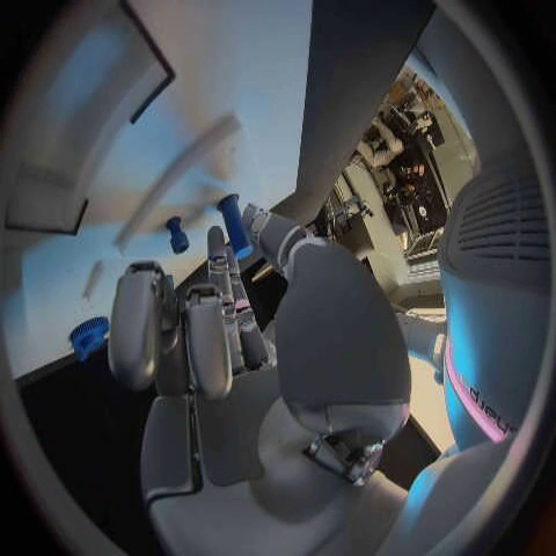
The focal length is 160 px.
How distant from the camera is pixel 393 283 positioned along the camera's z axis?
8.520ft

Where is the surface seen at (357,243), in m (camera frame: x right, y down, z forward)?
(0.782, -0.255, 1.322)

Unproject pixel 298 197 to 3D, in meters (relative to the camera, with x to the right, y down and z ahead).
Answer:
(0.045, -0.119, 0.270)

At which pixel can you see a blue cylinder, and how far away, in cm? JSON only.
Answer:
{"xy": [233, 221], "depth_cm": 12.3}

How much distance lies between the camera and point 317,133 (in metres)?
0.131

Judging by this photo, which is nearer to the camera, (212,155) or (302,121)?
(212,155)

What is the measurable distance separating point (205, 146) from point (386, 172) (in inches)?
116.36

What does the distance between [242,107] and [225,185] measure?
0.183 feet

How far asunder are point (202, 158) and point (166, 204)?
0.114 ft

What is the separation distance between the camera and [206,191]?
104 millimetres

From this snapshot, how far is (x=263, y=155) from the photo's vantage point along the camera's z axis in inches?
4.59

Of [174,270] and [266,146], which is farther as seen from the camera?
[174,270]

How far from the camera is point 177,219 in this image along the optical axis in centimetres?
10.3

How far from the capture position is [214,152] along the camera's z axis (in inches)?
3.21

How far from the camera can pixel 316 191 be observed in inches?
12.12

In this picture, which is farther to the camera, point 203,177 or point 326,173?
point 326,173

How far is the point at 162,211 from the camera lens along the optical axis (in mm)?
87

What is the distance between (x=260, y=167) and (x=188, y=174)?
70 mm
